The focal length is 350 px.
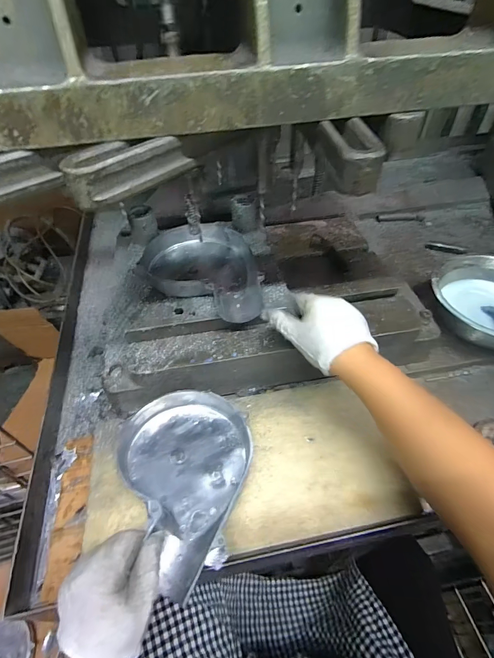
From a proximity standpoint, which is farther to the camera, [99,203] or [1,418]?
[1,418]

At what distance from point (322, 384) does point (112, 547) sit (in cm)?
30.4

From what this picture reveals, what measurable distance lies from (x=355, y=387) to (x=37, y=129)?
33.0cm

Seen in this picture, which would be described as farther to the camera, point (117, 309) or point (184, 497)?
point (117, 309)

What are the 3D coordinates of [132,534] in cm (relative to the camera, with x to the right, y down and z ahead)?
(-10.3, 18.6, 31.2)

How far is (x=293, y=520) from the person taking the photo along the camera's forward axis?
0.37 metres

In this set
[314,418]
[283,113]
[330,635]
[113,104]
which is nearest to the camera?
[113,104]

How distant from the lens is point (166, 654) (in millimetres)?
403

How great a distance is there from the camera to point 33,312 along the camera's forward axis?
1130 mm

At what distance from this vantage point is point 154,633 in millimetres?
414

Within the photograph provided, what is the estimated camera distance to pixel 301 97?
0.24 metres

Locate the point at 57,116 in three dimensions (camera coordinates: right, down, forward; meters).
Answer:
(-0.122, -0.136, 0.225)

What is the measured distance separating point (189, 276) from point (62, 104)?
0.968 feet

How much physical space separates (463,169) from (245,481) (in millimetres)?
1021

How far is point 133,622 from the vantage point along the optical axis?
28.3 cm

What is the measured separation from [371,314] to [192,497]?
0.33 meters

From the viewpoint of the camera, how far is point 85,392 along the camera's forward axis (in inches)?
20.84

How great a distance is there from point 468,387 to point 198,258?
18.25 inches

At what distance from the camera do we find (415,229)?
825 millimetres

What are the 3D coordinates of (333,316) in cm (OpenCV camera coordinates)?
(9.1, -1.3, 36.7)

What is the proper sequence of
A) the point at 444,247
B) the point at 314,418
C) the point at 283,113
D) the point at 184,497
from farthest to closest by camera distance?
the point at 444,247
the point at 314,418
the point at 184,497
the point at 283,113

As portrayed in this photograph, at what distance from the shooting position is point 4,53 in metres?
0.23

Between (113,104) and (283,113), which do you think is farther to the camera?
(283,113)
